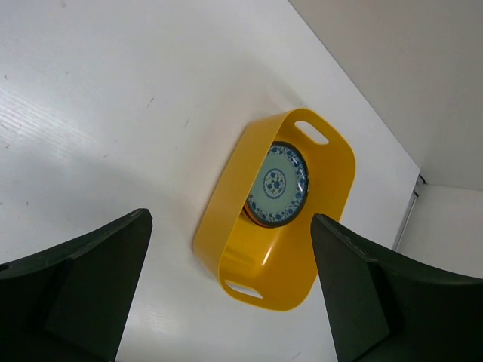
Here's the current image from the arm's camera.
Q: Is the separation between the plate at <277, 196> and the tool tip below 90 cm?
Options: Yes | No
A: Yes
